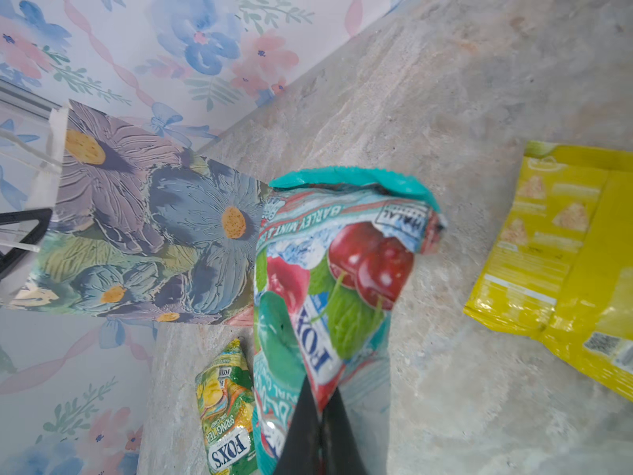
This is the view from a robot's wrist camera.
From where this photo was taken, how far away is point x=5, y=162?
0.539m.

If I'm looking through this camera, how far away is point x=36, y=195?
0.311m.

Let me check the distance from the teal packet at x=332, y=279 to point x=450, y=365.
0.224m.

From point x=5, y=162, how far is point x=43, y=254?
0.575m.

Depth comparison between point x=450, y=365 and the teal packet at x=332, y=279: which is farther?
Point x=450, y=365.

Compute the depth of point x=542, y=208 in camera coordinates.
0.200m.

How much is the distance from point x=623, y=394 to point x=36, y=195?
0.556m.

